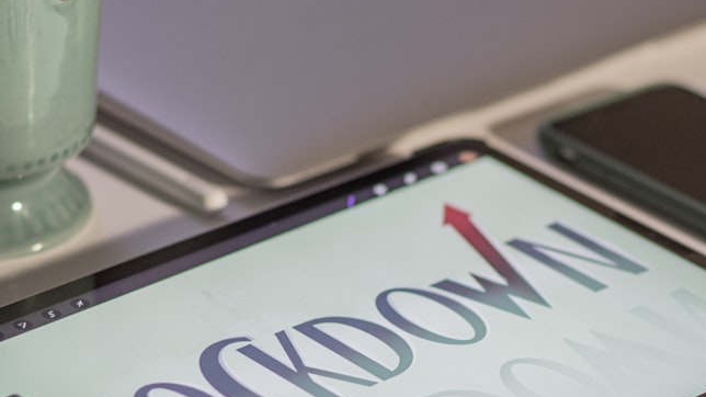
1. How far is the tablet from where the picture was taken?
A) 155.0cm
B) 74.9cm
C) 663.5cm
D) 320.6cm
B)
